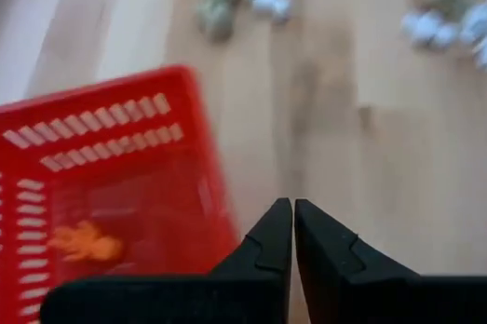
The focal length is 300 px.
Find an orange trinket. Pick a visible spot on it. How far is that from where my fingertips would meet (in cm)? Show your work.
Where the fingertips would meet: pixel (294, 212), depth ≈ 11.0 cm
Orange trinket: pixel (82, 242), depth ≈ 15.9 cm
Ahead = object depth - fingertip depth = 15.9 - 11.0 = 4.9 cm
Right of the fingertips ≈ -10.8 cm
Down from the fingertips ≈ 2.5 cm
Straight-line distance = sqrt(ahead^2 + right^2 + down^2) = sqrt(4.9^2 + (-10.8)^2 + 2.5^2) = 12.1 cm
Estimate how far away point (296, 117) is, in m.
0.192
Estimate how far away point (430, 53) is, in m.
0.209
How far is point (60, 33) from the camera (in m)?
0.211
